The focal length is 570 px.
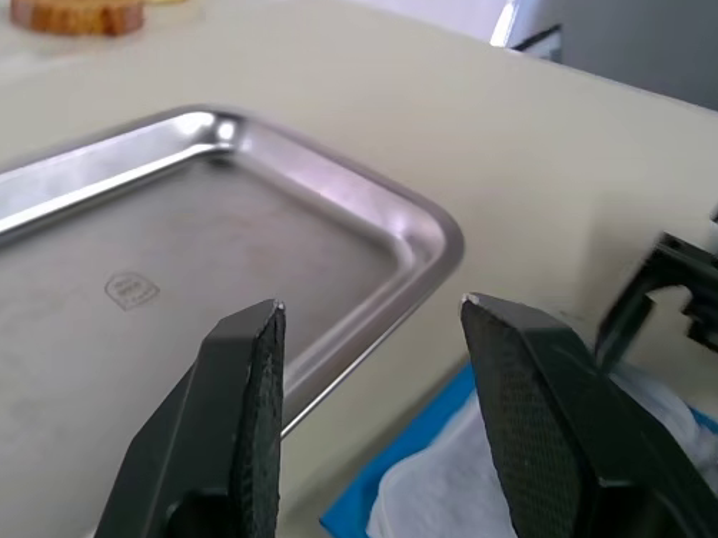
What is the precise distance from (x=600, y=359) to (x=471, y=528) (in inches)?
3.95

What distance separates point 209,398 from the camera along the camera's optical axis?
6.6 cm

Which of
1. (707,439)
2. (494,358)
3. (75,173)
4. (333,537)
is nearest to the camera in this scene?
(494,358)

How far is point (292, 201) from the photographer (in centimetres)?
35.0

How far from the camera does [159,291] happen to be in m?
0.271

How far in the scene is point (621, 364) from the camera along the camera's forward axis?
0.274 metres

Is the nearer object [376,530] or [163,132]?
[376,530]

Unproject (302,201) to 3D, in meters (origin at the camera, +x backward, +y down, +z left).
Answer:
(-0.351, -0.043, 0.036)

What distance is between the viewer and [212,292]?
0.276 meters

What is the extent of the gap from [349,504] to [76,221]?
0.217 meters

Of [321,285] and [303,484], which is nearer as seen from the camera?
[303,484]

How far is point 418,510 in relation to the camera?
20.1cm

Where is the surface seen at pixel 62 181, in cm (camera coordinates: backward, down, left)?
(-30.7, -5.0, 16.9)

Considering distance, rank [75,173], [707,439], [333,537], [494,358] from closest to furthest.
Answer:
[494,358] → [333,537] → [707,439] → [75,173]

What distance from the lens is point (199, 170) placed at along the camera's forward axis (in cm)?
36.3

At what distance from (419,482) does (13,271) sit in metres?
0.214

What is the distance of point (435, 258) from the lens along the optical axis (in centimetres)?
30.8

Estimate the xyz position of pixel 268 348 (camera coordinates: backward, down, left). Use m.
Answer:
(-0.080, 0.011, 0.013)

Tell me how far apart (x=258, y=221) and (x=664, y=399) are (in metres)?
0.225

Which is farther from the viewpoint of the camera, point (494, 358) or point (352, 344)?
point (352, 344)

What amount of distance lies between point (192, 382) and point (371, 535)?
141 mm

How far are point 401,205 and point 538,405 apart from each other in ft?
0.867

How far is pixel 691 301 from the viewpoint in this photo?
0.265 metres
